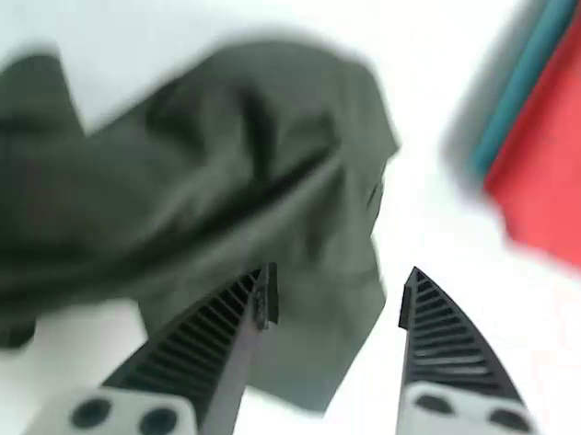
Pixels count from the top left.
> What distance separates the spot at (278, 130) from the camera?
Approximately 19.1 cm.
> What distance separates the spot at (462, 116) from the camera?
Approximately 19.3 cm.
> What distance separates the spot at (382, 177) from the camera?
Approximately 20.1 cm.
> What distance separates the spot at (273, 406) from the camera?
Approximately 24.4 cm.
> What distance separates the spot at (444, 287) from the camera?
Approximately 21.8 cm.
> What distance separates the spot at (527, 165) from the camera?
Approximately 16.4 cm.
